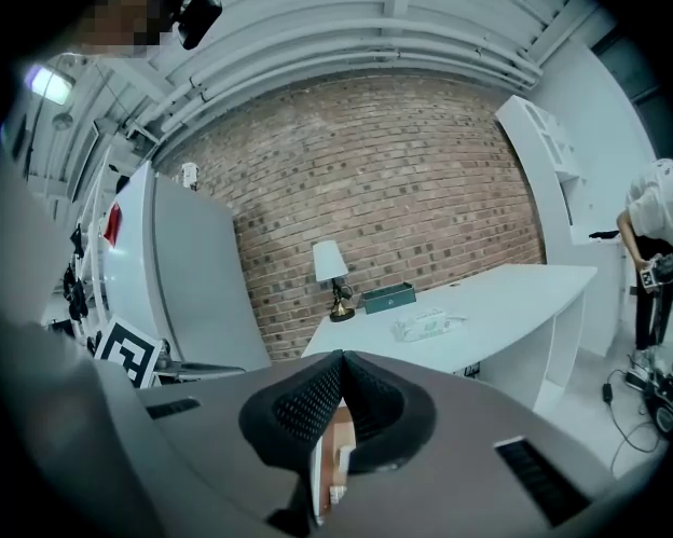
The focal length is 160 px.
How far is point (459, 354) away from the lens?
1.016 ft

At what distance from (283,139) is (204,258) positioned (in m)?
0.941

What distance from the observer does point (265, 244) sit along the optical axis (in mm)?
964

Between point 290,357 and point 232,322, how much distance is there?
46.2 centimetres

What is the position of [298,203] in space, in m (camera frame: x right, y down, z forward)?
(-0.235, -0.402, 0.942)

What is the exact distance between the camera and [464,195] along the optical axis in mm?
864

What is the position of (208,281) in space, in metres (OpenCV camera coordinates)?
(-0.578, 0.060, 0.629)

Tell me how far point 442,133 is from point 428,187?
1.714ft

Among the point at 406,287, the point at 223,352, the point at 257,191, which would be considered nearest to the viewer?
the point at 223,352

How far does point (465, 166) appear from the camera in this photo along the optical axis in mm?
852

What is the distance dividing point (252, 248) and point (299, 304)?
463 millimetres

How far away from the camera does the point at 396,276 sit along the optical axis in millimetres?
916

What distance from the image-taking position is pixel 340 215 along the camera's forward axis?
0.926m

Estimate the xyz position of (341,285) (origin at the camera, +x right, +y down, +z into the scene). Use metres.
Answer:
(0.027, 0.090, 0.897)

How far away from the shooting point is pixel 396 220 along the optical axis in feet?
2.968

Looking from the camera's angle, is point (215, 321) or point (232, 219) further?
point (232, 219)

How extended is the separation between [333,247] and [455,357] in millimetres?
661

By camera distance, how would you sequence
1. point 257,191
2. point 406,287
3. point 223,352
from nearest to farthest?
point 223,352 → point 406,287 → point 257,191

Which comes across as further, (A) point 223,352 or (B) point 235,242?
(B) point 235,242

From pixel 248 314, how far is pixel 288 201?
71.9 cm

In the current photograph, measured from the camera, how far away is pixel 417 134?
0.869 metres

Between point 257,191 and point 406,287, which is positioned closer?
point 406,287

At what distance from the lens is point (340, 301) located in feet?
2.767
